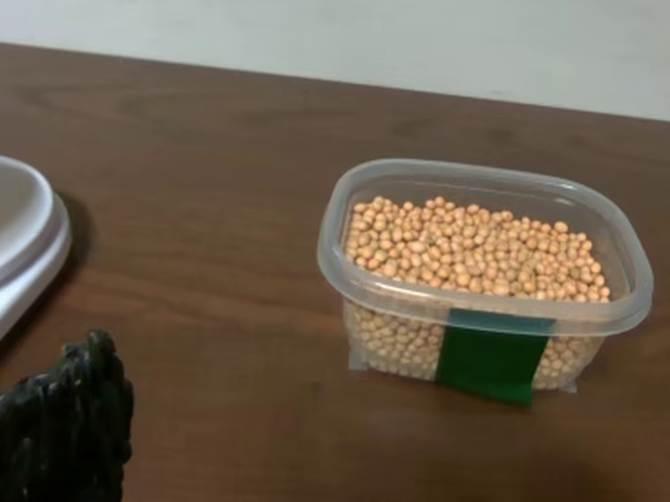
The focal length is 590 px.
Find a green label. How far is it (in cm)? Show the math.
Position in the image: (490, 358)
Opposite edges: (444, 341), (536, 363)
Span in pixels = √((536 − 444)² + (363 − 341)²) = 95 px
True span ≈ 4.5 cm
Depth = focal length × true span / span in pixels = 590 × 4.5 / 95 = 27.9 cm
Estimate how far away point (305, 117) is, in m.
0.539
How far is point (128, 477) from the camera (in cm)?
24.4
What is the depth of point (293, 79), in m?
0.615
